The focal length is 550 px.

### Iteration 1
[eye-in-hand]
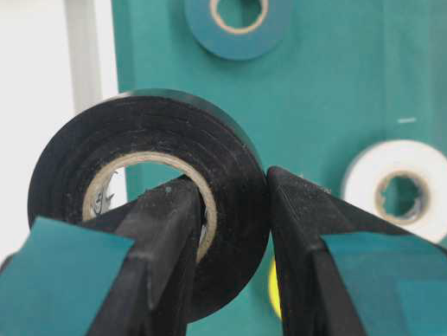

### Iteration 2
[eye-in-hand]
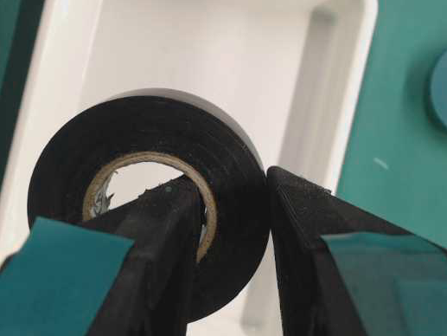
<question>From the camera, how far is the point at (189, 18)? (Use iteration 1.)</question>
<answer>36.6 centimetres</answer>
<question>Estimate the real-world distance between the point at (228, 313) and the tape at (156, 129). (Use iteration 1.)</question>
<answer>28.0 centimetres</answer>
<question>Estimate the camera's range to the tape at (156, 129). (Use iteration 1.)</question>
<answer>14.9 centimetres</answer>
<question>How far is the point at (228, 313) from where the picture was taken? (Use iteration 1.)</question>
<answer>40.3 centimetres</answer>
